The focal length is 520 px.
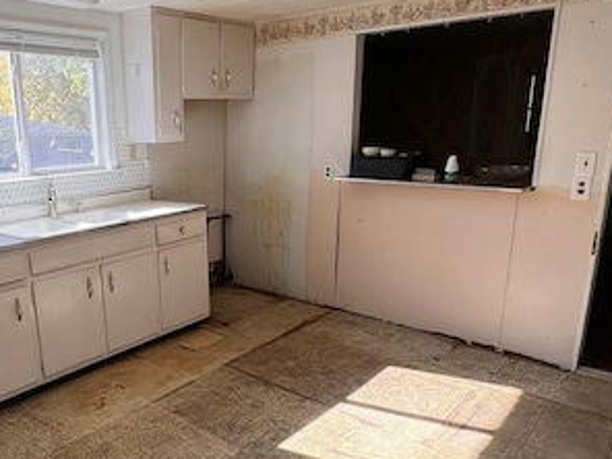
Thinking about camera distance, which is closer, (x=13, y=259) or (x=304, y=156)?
(x=13, y=259)

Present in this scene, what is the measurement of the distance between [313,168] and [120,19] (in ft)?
5.83

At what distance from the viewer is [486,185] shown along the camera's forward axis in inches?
136

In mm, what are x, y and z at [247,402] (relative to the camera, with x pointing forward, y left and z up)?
(2768, 344, -935)

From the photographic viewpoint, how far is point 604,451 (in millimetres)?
2610

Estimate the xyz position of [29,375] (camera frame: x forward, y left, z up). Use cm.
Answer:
(258, 152, -80)

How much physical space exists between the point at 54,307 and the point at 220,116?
2.38 m

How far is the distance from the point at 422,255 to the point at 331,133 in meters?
1.09

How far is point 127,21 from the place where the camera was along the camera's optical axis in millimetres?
3535

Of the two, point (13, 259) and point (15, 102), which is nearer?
point (13, 259)

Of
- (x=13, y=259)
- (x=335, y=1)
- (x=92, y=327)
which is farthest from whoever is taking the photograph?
(x=335, y=1)

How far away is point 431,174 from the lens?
368cm

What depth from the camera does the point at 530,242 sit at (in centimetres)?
346

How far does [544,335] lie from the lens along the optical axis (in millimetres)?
3498

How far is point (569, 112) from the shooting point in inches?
128

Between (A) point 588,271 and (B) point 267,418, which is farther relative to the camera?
(A) point 588,271

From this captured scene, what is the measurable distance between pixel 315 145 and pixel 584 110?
5.51ft

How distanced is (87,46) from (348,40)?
180 centimetres

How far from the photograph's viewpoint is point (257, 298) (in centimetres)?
441

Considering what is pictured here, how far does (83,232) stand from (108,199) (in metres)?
0.87

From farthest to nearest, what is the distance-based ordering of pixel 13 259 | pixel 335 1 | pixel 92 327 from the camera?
1. pixel 335 1
2. pixel 92 327
3. pixel 13 259

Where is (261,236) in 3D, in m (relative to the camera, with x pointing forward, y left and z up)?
(4.53, 0.43, -0.07)

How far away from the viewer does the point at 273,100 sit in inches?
166
